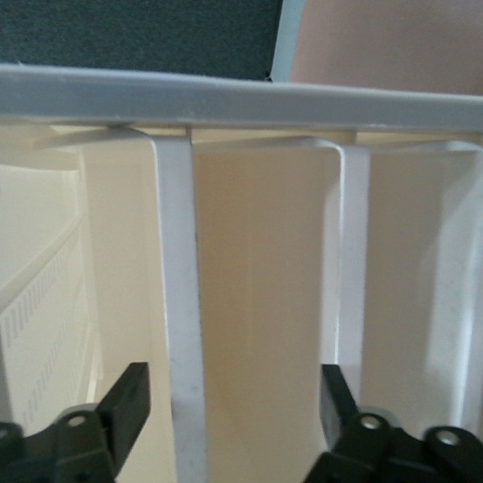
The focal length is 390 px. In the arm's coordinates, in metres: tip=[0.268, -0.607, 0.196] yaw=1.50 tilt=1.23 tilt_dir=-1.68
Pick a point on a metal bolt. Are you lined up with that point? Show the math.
Metal bolt: at (450, 438)
Spot straight below the gripper: (436, 359)
Offset right in the picture: about 0.079 m
Offset up in the picture: about 0.015 m, ignoring height (the point only appears below the landing spot because of the viewpoint)
Picture right, in the arm's axes = (cos(yaw), sin(yaw)) = (cos(1.50), sin(1.50)) = (0.071, 0.997)
Picture up, in the arm's axes = (-sin(yaw), cos(yaw)) = (-0.997, 0.071)
Move = offset right * picture right + offset up * picture up = 0.079 * (0.071, 0.997) + 0.015 * (-0.997, 0.071) = (-0.009, 0.080) m
New position = tip + move = (0.268, -0.607) + (-0.009, 0.080) = (0.259, -0.527) m
Distance to move = sqrt((-0.009)^2 + 0.080^2) = 0.081 m
Lined up (within 0.02 m)? 0.081 >= 0.02, so no
